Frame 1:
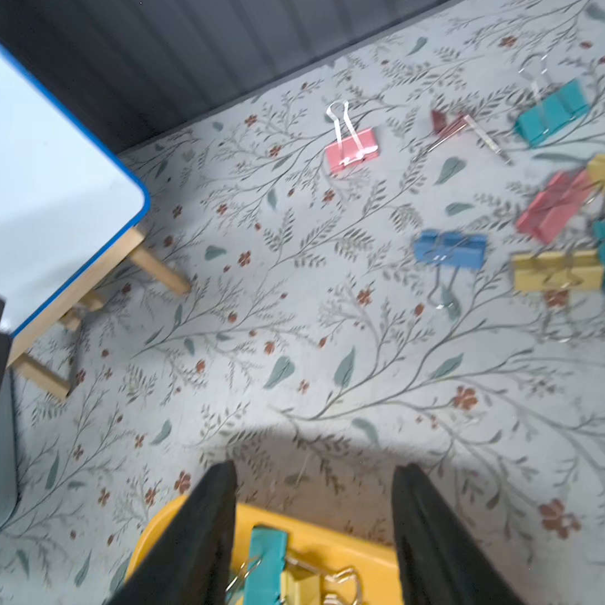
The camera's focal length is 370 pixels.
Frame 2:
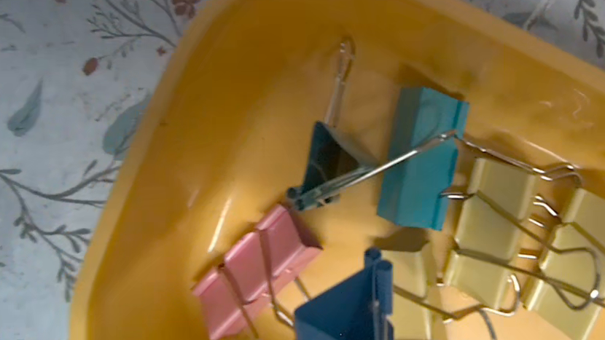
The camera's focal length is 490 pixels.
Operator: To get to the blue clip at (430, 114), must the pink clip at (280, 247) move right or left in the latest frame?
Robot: Right
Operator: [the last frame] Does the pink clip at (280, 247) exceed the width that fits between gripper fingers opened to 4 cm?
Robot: No
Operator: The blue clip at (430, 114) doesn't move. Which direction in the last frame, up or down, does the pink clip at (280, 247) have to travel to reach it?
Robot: Up
